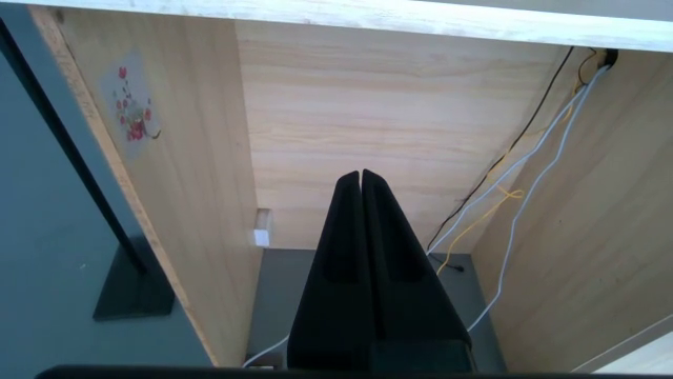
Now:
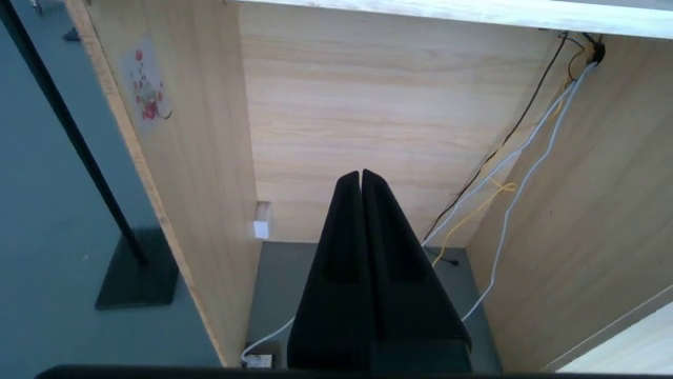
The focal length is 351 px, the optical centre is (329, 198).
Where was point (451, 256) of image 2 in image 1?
[456, 262]
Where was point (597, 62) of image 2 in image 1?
[609, 66]
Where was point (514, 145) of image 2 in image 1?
[522, 151]
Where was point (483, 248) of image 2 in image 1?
[489, 255]
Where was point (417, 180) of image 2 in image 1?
[422, 186]
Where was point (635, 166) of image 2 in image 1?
[652, 176]
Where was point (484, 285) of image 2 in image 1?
[491, 293]
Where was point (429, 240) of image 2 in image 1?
[434, 248]
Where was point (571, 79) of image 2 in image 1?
[582, 83]
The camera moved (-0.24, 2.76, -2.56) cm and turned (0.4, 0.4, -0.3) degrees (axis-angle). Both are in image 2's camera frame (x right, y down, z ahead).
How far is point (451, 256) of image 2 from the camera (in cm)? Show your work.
Match in image 1: (456, 262)
Lens distortion: small
Without the rotation = (456, 262) rotated by (-0.4, -0.4, 0.3) degrees = (453, 265)
Shift in y = 265 − 256 = 9 px, too small to triangulate
Depth ≈ 119.4 cm
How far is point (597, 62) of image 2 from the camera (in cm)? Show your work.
Match in image 1: (609, 66)
Lens distortion: too large to triangulate
Depth ≈ 71.3 cm
